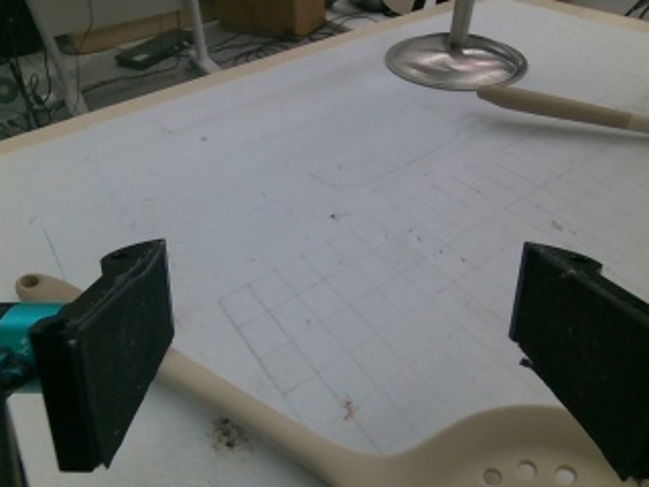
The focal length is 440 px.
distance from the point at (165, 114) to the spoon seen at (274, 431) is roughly 33.6 cm
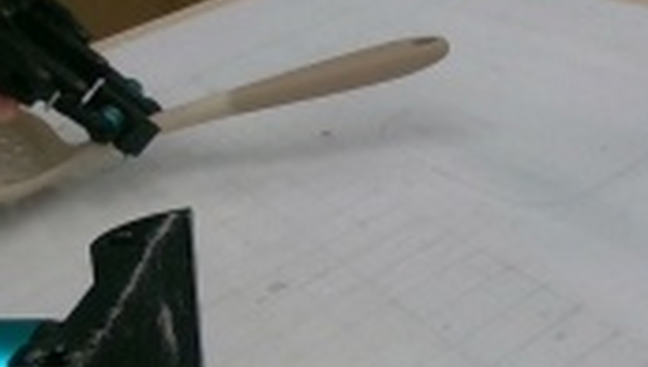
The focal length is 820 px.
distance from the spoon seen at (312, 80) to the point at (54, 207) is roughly 16.8 cm
